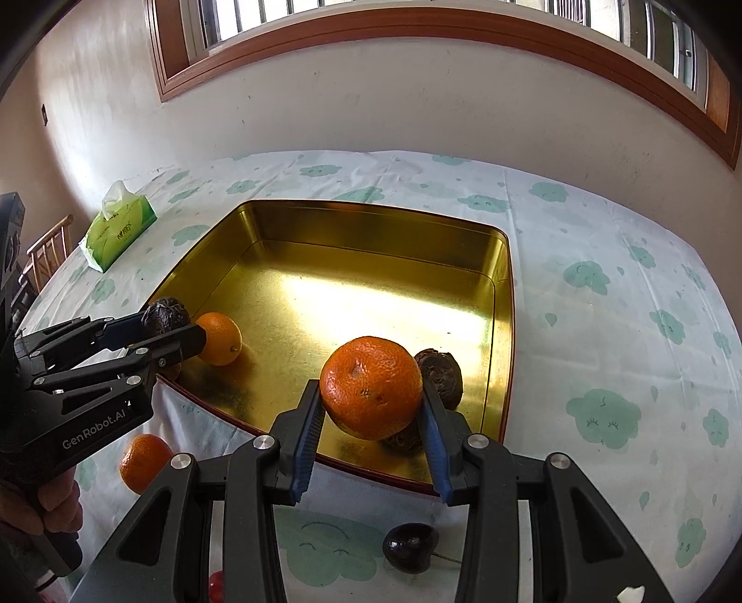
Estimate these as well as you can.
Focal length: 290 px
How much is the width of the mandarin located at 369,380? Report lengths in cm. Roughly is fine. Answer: 4 centimetres.
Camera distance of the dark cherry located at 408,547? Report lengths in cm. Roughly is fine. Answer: 10 centimetres.
